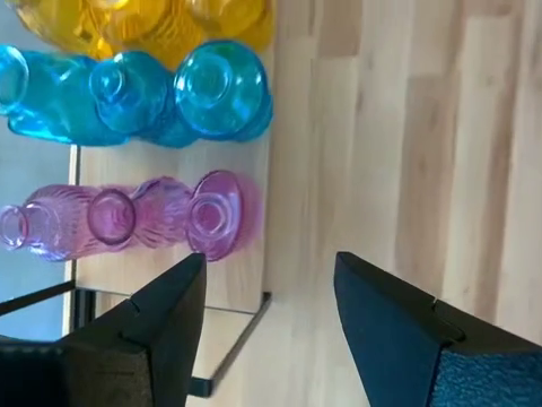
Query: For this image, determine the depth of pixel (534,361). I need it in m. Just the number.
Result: 0.046
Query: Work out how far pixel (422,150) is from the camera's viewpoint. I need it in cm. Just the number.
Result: 33.9
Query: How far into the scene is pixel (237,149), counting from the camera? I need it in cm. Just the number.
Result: 32.9
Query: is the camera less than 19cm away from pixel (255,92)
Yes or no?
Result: No.
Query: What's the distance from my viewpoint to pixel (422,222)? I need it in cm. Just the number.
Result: 34.0
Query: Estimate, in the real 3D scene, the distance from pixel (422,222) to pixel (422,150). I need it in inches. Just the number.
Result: 2.5
